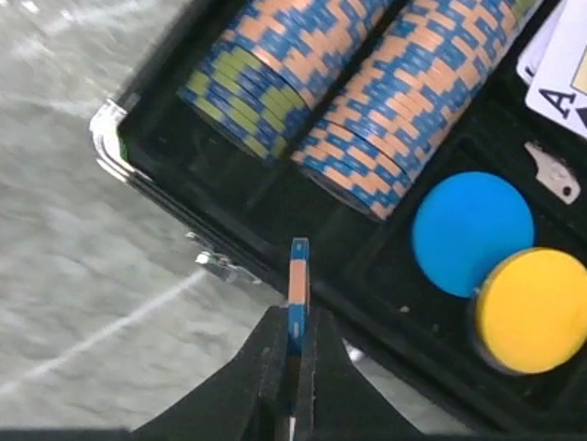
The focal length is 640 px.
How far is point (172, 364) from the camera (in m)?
0.252
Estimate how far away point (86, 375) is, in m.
0.247
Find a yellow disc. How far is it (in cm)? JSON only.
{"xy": [535, 298], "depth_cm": 24.9}
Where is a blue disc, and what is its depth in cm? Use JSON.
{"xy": [475, 218], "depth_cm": 25.4}
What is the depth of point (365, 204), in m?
0.215
